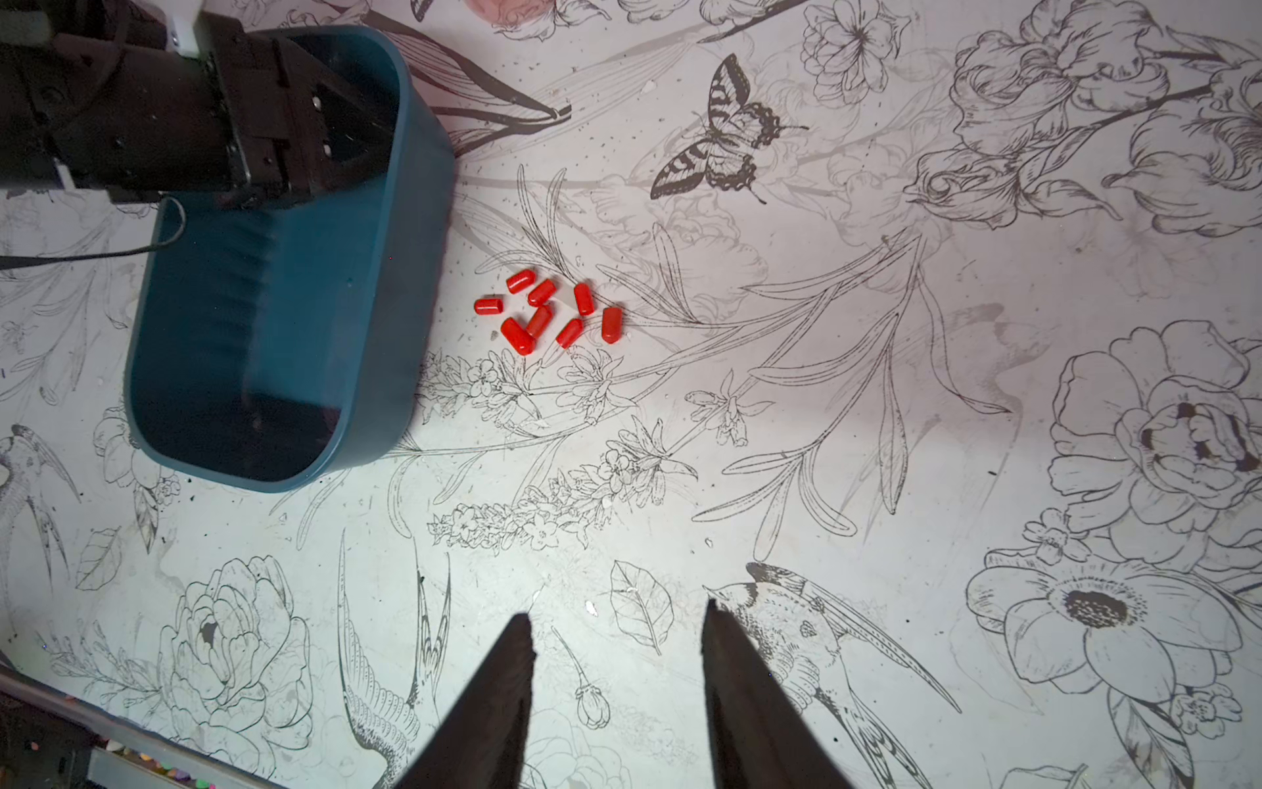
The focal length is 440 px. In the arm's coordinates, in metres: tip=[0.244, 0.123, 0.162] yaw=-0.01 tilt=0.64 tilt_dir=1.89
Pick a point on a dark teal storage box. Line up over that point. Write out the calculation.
Dark teal storage box: at (286, 302)
Going straight down, the gripper lands at: (688, 526)
Offset right in the image ≈ -0.287 m
Offset up in the image ≈ 0.135 m
Image right, in the arm's axes = (cos(yaw), sin(yaw)) = (cos(-0.01), sin(-0.01)) = (1.000, -0.010)
Image up, in the arm's axes = (-sin(yaw), cos(yaw)) = (0.010, 1.000)
Move = offset right × image right + offset up × image up = -0.287 × (1.000, -0.010) + 0.135 × (0.010, 1.000) = (-0.286, 0.138) m
Goal = tip + move = (0.244, 0.123) + (-0.286, 0.138) = (-0.042, 0.261) m
Distance to move = √((-0.286)² + 0.138²) = 0.318 m
Lined up to begin with (within 0.02 m)? 0.318 ≥ 0.02, so no
